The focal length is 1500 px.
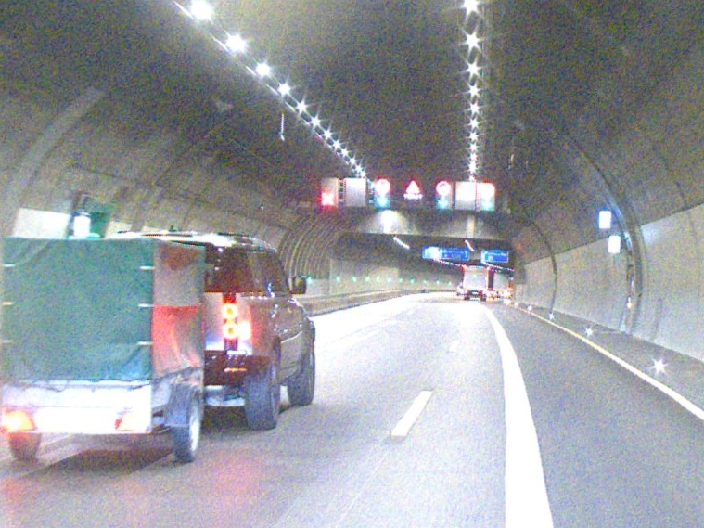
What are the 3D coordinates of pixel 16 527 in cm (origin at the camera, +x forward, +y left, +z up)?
(948, 203, -153)

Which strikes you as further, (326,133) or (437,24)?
(326,133)

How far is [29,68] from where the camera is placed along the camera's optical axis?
112 ft

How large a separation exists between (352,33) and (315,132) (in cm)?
2137

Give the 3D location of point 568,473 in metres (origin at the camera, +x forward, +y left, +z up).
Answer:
(12.12, -1.76, -1.64)

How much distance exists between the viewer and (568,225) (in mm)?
65548

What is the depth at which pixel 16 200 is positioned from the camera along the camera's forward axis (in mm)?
39761

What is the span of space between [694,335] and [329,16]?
13.8m

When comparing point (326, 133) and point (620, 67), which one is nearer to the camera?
point (620, 67)

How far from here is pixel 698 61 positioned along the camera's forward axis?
73.1 feet

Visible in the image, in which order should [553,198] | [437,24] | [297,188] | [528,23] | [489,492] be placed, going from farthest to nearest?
[297,188] → [553,198] → [437,24] → [528,23] → [489,492]

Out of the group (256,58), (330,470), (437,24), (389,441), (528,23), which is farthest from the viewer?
(256,58)

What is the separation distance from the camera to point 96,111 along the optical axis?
4079cm

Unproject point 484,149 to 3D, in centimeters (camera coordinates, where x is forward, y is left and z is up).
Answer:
(6557, -580, 476)

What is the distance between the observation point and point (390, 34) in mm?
41814

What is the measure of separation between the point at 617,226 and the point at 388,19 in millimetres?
10990

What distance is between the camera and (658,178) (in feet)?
111

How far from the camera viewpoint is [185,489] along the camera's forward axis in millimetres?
10971

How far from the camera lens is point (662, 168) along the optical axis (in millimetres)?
32042

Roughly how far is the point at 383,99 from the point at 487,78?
50.8 feet

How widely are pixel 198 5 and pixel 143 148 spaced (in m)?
12.5

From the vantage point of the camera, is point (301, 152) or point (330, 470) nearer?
point (330, 470)

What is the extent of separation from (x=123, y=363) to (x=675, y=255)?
84.5ft
